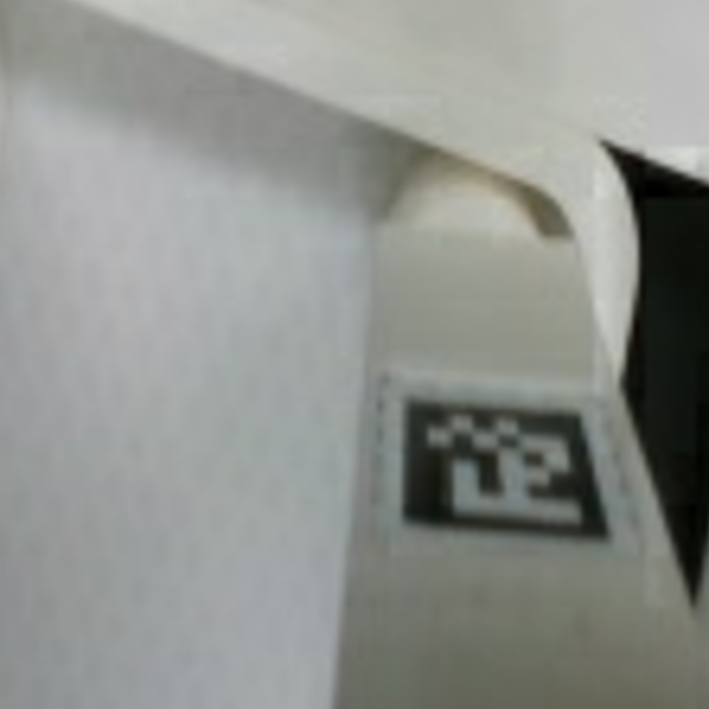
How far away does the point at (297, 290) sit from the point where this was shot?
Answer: around 7.6in
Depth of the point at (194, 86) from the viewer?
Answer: around 7.4in
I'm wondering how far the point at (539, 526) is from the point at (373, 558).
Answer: around 0.7in
